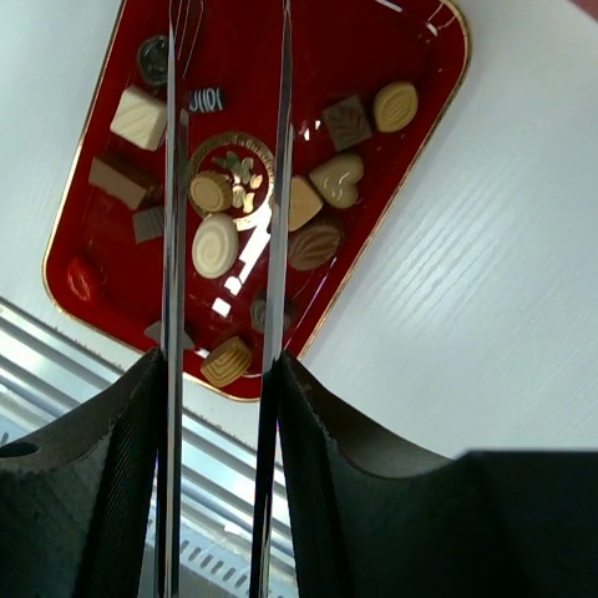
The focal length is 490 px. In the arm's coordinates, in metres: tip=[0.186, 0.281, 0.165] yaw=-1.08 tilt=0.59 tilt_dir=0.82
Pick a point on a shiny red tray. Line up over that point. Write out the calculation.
Shiny red tray: at (358, 46)
Where the gripper would land: (275, 256)
Error right in the picture ≈ 0.037 m
Error up in the picture ≈ 0.107 m
Picture right, in the arm's axes = (cos(yaw), sin(yaw)) = (cos(-1.08), sin(-1.08)) = (0.471, -0.882)
Picture up, in the arm's axes = (-sin(yaw), cos(yaw)) = (0.882, 0.471)
Move = error right × picture right + error up × picture up = 0.037 × (0.471, -0.882) + 0.107 × (0.882, 0.471) = (0.112, 0.018) m
Target = tip + move = (0.186, 0.281) + (0.112, 0.018) = (0.298, 0.299) m
Length of the move = √(0.112² + 0.018²) = 0.113 m
Lined up to begin with (within 0.02 m)? 0.113 ≥ 0.02, so no
